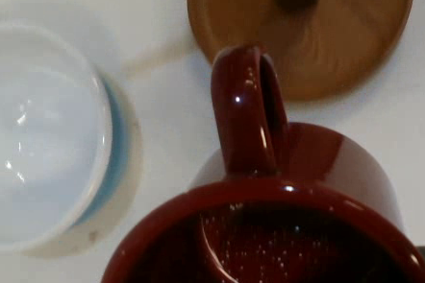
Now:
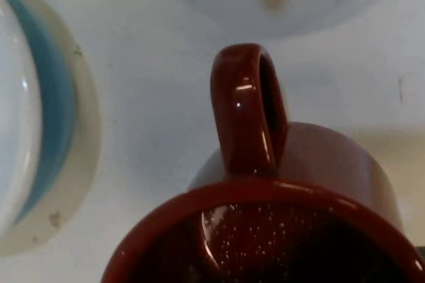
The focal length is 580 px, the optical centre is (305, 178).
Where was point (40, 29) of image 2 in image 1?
[116, 105]
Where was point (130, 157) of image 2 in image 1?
[156, 200]
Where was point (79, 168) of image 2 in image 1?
[118, 202]
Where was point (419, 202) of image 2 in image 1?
hidden
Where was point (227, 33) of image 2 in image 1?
hidden
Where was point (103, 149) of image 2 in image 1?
[138, 191]
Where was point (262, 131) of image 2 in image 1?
moved
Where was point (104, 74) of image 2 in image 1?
[151, 141]
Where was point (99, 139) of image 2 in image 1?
[137, 184]
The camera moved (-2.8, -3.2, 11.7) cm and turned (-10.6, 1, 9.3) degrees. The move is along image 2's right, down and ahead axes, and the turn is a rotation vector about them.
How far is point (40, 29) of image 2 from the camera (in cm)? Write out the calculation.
Match in image 1: (116, 105)
Lens distortion: small
With the camera's turn undone = (116, 105) rotated by (10.6, -1, -9.3) degrees = (79, 26)
Parallax in x = 79 - 40 = 39 px
Pixels from centre = 79 - 305 = -226 px
Depth = (focal length * move right - pixels from centre * move ahead) / parallax = (580 * (-2.8) - (-226) * 11.7) / 39 = (-1624 - (-2644.2)) / 39 = 1020.2 / 39 = 26.2 cm
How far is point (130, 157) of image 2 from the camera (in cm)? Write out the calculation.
Match in image 1: (156, 200)
Lens distortion: small
With the camera's turn undone = (156, 200) rotated by (10.6, -1, -9.3) degrees = (141, 117)
Parallax in y = 117 - 157 = -40 px
Pixels from centre = 117 - 178 = -61 px
Depth = (focal length * move down - pixels from centre * move ahead) / parallax = (580 * (-3.2) - (-61) * 11.7) / (-40) = (-1856 - (-713.7)) / (-40) = -1142.3 / (-40) = 28.6 cm
